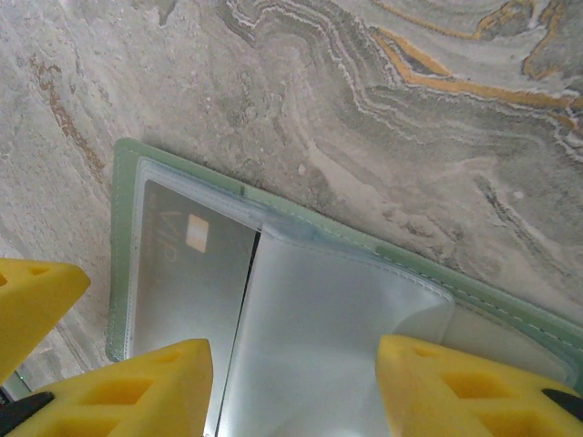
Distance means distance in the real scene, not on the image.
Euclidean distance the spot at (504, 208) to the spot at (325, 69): 5.5 cm.
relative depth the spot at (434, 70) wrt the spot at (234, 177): -3.6 cm.
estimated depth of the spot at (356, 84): 8.9 cm.
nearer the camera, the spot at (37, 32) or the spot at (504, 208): The spot at (504, 208).
